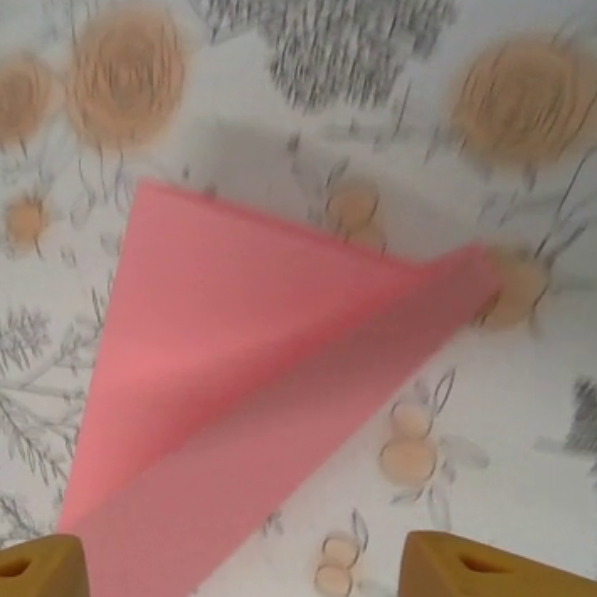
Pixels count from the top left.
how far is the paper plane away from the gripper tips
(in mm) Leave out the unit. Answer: 67
